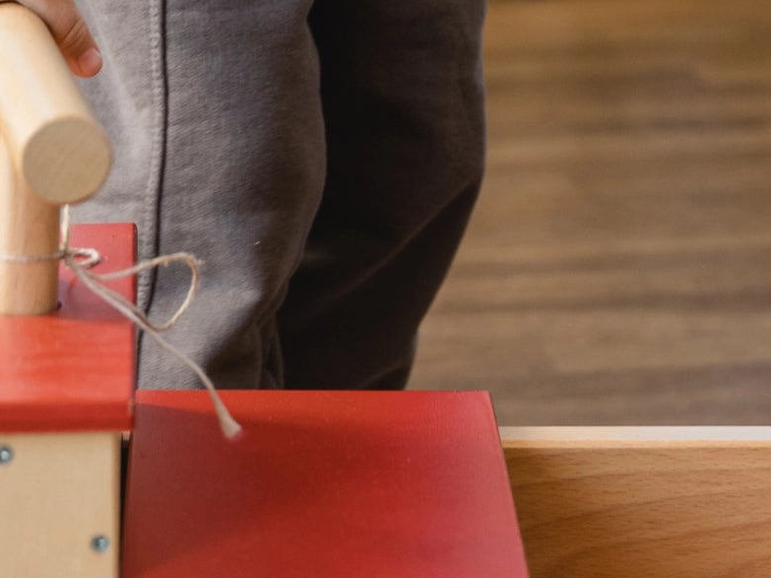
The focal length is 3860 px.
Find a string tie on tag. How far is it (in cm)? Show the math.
Position in the image: (130, 309)
Edge pixels: (59, 239), (238, 420)
Size in pixels = sqrt((238 - 59)**2 + (420 - 239)**2) = 255 px
True size ~ 8.9 cm
Depth = focal length * true size / size in pixels = 3860 * 8.9 / 255 = 134.7 cm
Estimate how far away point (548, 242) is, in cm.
255.0
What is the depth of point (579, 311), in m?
2.39
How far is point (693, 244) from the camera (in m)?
2.54
